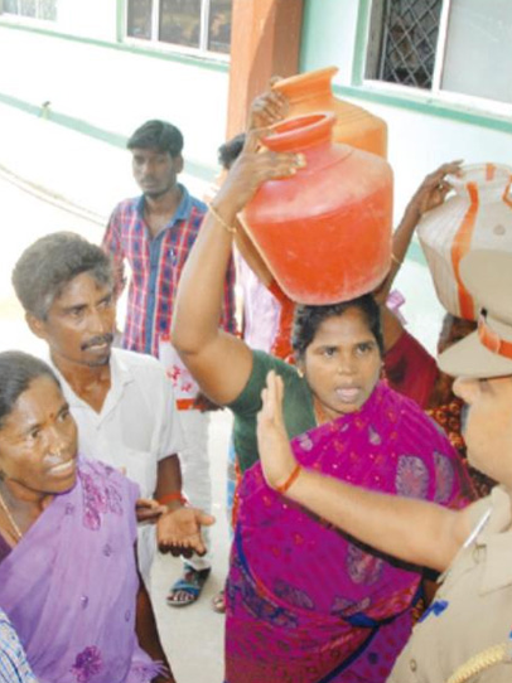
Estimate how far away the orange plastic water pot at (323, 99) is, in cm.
252.1
